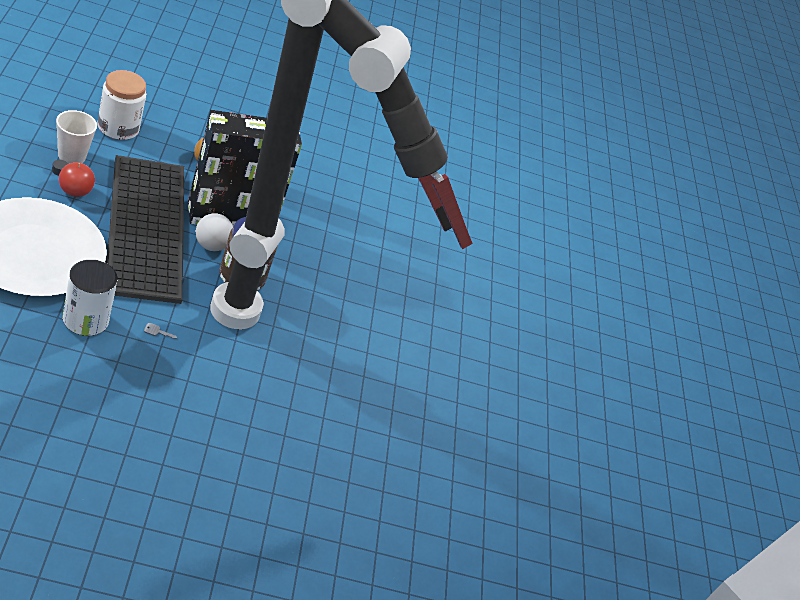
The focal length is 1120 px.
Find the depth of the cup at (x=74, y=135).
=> The depth is 6.7 feet.
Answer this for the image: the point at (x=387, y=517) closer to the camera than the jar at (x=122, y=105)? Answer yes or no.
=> yes
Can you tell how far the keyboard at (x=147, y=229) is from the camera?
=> The keyboard at (x=147, y=229) sits about 6.6 feet away.
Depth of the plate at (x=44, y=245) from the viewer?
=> Maybe 6.3 feet.
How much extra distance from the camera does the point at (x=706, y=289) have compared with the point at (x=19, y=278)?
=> Approximately 1.9 feet.
